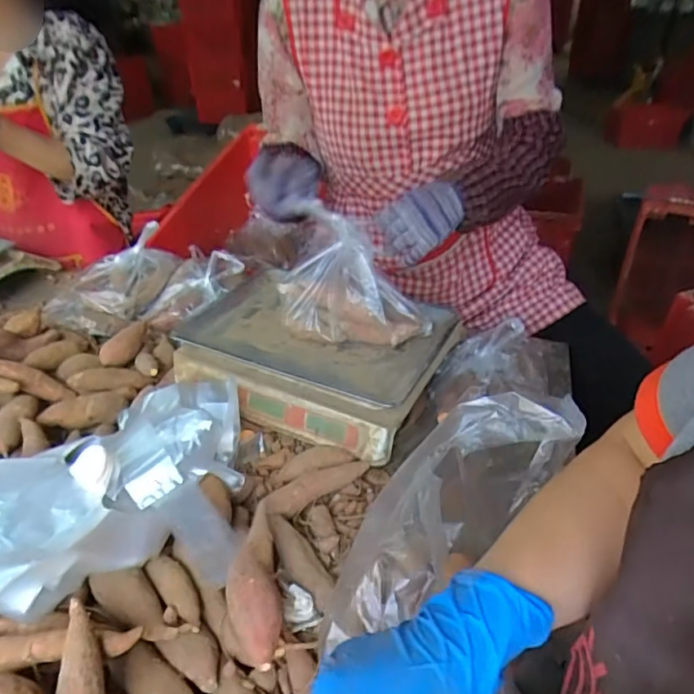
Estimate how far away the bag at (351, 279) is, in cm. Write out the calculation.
Edge pixels: (283, 321), (431, 322)
Physical span ≈ 20.0 cm
Span in the image = √((431 − 283)² + (322 − 321)²) = 148 px
Focal length ≈ 550 px
Depth = focal length × physical span / span in the image = 550 × 20.0 / 148 = 74.3 cm
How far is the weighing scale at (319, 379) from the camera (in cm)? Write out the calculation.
Edge pixels: (178, 326), (412, 406)
Physical span ≈ 34.9 cm
Span in the image = √((412 − 178)² + (406 − 326)²) = 247 px
Depth = focal length × physical span / span in the image = 550 × 34.9 / 247 = 77.7 cm
